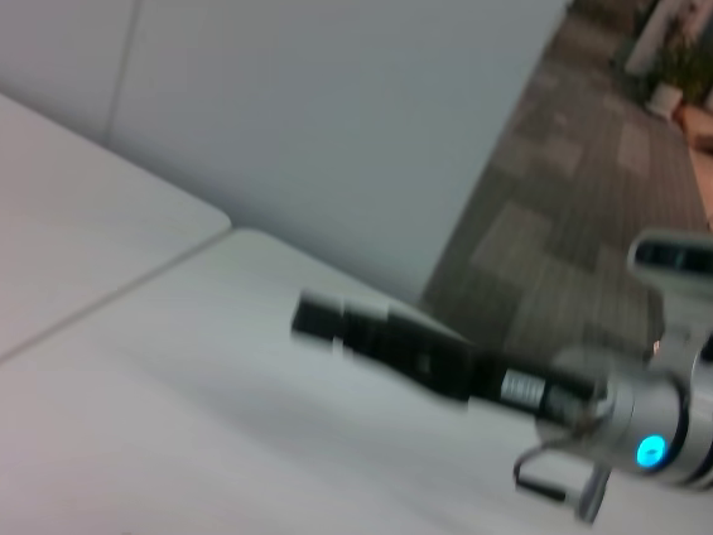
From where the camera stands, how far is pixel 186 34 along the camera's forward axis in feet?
2.468

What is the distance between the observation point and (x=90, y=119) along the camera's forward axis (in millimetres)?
823

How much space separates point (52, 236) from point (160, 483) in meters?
0.278

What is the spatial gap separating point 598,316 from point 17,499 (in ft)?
7.629

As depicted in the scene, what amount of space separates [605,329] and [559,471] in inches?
77.49

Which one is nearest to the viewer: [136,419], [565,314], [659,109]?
[136,419]

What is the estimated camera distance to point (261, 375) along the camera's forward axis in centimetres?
56.8

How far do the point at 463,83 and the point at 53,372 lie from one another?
0.416 m

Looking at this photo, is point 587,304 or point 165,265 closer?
point 165,265

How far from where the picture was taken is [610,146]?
14.762 feet

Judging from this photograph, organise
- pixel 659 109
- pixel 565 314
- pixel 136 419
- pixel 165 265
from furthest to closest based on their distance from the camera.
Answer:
pixel 659 109 → pixel 565 314 → pixel 165 265 → pixel 136 419

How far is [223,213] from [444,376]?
1.396 ft

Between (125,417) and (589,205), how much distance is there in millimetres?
3246

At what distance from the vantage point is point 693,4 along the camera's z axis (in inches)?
227.28

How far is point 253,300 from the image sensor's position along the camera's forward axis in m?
0.651

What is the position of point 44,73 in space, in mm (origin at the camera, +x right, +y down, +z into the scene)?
(-330, -205, 821)

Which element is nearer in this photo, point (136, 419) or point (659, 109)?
point (136, 419)

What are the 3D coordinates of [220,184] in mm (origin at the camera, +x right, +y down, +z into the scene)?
(-142, -86, 799)

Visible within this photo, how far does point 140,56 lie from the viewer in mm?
777

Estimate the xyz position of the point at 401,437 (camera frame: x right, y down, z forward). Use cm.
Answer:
(3.3, 12.4, 56.0)

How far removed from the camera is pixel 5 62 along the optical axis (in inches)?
32.74

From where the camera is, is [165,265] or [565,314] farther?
[565,314]

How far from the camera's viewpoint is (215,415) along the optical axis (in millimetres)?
514
